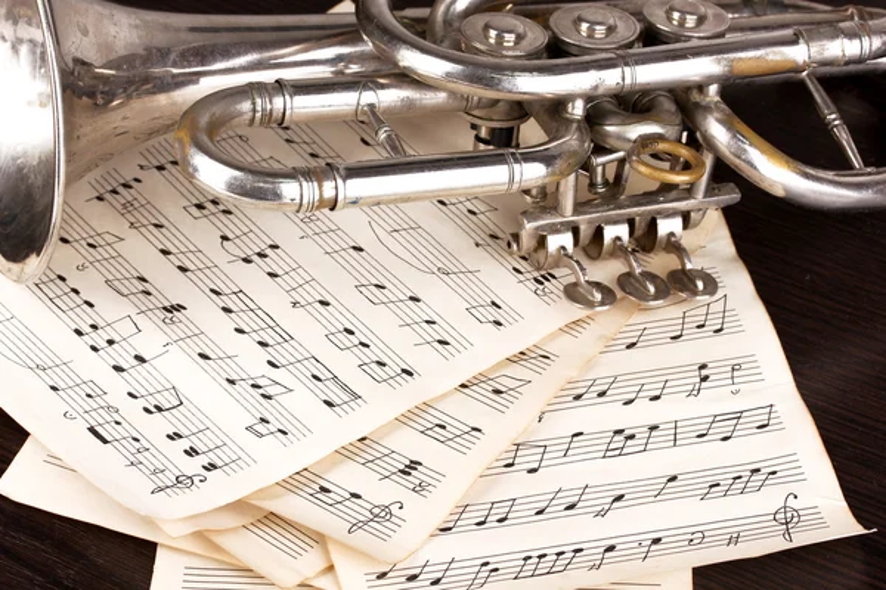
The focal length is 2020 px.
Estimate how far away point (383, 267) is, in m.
0.715
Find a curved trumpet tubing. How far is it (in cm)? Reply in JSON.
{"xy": [374, 171], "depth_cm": 65.4}
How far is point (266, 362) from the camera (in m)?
0.675
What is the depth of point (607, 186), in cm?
72.1
